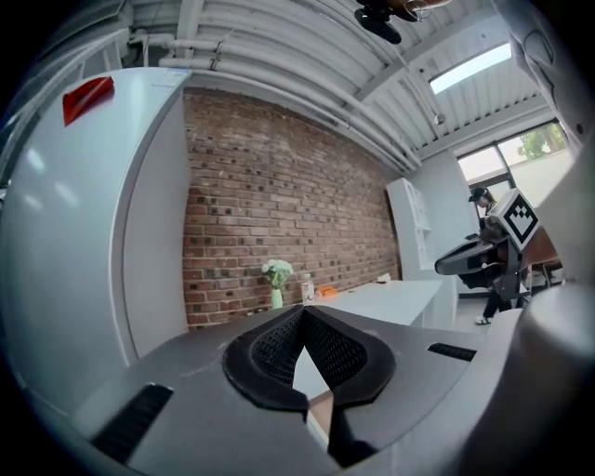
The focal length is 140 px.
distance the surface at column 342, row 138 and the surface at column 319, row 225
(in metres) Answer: Approx. 1.287 metres
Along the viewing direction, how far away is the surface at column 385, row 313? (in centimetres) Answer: Approx. 54.5 centimetres
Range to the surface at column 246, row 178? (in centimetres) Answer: Approx. 84.6 centimetres
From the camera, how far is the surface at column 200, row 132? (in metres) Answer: Approx. 0.715 metres
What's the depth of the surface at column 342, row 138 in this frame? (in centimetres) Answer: Approx. 152.9 centimetres
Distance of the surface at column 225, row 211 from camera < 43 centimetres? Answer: No
